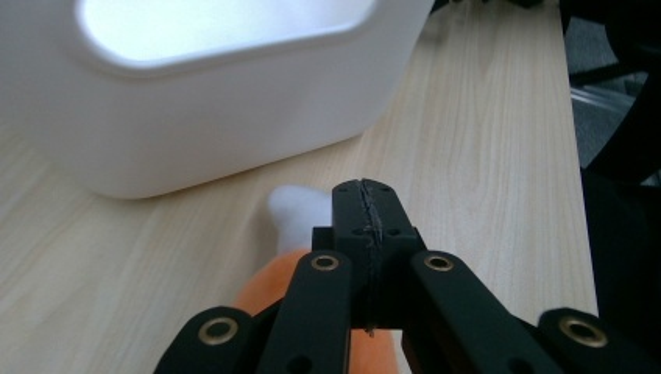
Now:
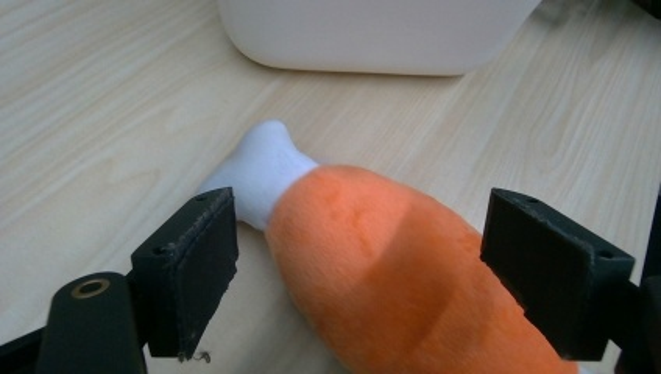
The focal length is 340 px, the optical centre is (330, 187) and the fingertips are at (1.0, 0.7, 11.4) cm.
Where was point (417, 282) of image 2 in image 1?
out of view
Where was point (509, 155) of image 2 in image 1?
[433, 204]
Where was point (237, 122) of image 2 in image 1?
[121, 278]
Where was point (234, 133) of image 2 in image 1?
[120, 294]
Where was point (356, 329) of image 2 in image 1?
out of view
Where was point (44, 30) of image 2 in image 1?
out of view
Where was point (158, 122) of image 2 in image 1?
[14, 317]
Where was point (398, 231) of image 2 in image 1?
out of view
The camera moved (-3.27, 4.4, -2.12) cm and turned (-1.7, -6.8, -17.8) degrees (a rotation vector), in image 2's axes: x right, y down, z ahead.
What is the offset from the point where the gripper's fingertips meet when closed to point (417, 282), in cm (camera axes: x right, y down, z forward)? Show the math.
Match in image 1: out of view, so can't triangulate
Depth by eye ≈ 10.3 cm
Right of the camera = (x - centre x) * depth / focal length = (417 - 330) * 10.3 / 340 = 2.6 cm
Down from the camera = (y - centre y) * depth / focal length = (282 - 187) * 10.3 / 340 = 2.9 cm
Offset = (right, down, depth) - fingertips = (2.6, 2.9, 10.3) - (1.0, 0.7, 11.4) = (1.6, 2.2, -1.1) cm
Between the fingers? maybe
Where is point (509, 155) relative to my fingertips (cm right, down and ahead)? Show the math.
Match in image 1: (433, 204)
Lens distortion: small
With the camera's turn undone = (433, 204) rotated by (1.7, 6.8, 17.8) degrees = (469, 233)
Shift in y = 233 - 155 = 78 px
Pixels from centre = 233 - 187 = 46 px
Depth = (focal length * move down - pixels from centre * move ahead) / shift = (340 * 4.4 - 46 * (-2.12)) / 78 = (1496 - (-97.52)) / 78 = 1593.52 / 78 = 20.4 cm
Right of the camera = (x - centre x) * depth / focal length = (509 - 330) * 20.4 / 340 = 10.7 cm
Down from the camera = (y - centre y) * depth / focal length = (155 - 187) * 20.4 / 340 = -1.9 cm
Offset = (right, down, depth) - fingertips = (10.7, -1.9, 20.4) - (1.0, 0.7, 11.4) = (9.7, -2.6, 9.0) cm
Between the fingers? no
